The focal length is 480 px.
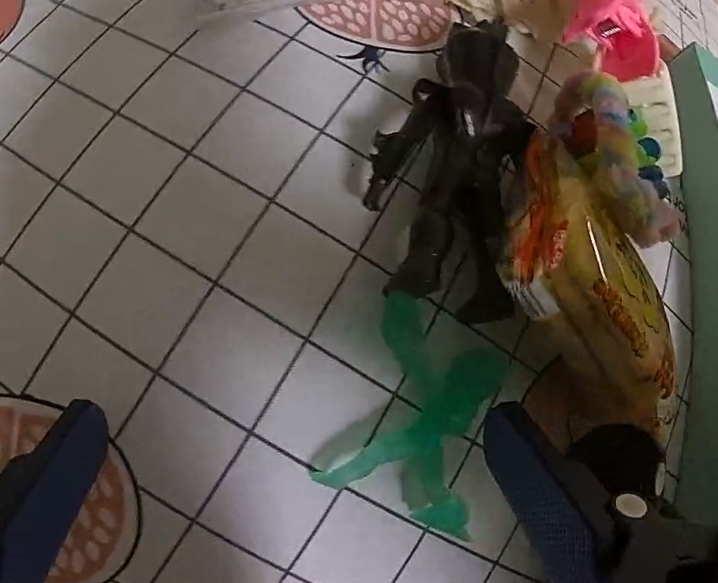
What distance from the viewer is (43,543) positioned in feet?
0.217

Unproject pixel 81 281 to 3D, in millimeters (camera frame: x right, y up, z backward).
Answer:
(-76, 2, -115)

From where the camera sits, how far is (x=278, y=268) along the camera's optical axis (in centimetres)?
13.0

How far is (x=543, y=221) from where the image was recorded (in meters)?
0.107

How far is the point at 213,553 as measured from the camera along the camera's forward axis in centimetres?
10.9

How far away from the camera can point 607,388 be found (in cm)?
11.9

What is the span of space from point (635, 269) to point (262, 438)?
0.109 metres

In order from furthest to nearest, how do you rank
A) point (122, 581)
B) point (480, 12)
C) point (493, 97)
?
1. point (480, 12)
2. point (493, 97)
3. point (122, 581)

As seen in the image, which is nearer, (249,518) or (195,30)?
(249,518)

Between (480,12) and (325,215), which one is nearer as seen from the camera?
(325,215)

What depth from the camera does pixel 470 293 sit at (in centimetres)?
14.4

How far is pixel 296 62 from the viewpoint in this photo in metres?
0.147

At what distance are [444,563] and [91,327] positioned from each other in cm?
12.2

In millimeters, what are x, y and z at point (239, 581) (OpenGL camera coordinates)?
(-29, -79, -109)

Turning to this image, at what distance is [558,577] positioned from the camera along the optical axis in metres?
0.075

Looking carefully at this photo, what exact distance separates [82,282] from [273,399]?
6.2 centimetres

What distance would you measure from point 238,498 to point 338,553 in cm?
3.2

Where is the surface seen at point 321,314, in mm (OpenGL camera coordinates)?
(-10, -6, -130)

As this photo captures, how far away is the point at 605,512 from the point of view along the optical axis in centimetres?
7.3

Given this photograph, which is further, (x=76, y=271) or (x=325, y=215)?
(x=325, y=215)

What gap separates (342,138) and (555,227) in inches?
2.87

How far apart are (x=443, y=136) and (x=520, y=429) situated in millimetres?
83

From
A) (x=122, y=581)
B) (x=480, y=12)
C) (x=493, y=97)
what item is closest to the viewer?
(x=122, y=581)
